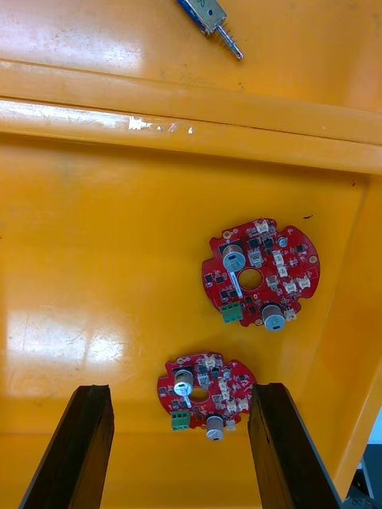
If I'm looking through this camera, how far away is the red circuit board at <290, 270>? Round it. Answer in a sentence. Looking through the camera, the red circuit board at <290, 270> is about 9 in away.
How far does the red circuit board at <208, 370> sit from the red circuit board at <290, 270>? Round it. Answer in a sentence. The distance from the red circuit board at <290, 270> to the red circuit board at <208, 370> is 4 in.
